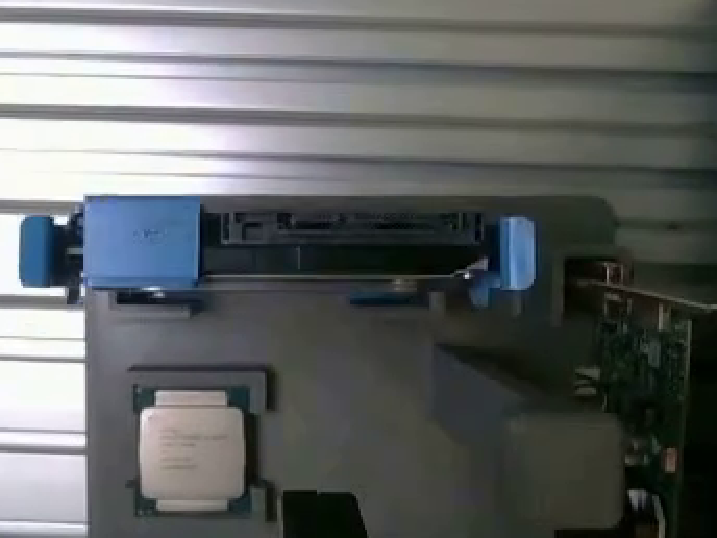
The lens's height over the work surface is fourteen inches.
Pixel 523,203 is zero inches above the work surface.
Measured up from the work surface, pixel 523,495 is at six inches.
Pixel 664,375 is three inches above the work surface.
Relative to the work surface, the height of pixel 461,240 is six inches.
